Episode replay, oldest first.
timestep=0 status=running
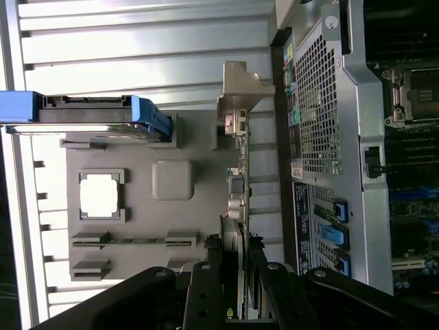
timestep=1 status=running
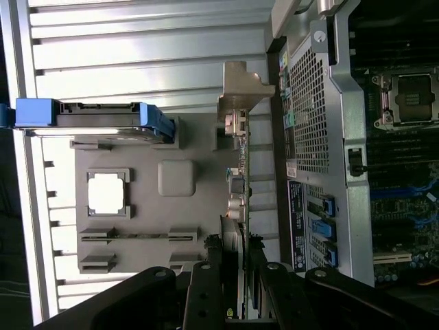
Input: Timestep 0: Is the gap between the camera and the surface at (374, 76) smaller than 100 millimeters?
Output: No
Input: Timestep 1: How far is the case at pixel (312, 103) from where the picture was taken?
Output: About 241 millimeters
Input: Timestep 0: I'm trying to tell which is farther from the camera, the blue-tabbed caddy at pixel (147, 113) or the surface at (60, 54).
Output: The surface at (60, 54)
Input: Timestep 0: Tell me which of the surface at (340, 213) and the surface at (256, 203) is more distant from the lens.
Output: The surface at (256, 203)
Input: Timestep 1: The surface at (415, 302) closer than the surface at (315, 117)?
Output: No
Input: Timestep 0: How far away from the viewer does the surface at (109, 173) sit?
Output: About 317 millimeters
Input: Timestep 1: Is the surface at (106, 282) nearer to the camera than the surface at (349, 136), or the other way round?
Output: The surface at (349, 136)
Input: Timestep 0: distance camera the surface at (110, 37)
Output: About 331 millimeters
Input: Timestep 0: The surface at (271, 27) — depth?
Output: About 311 millimeters
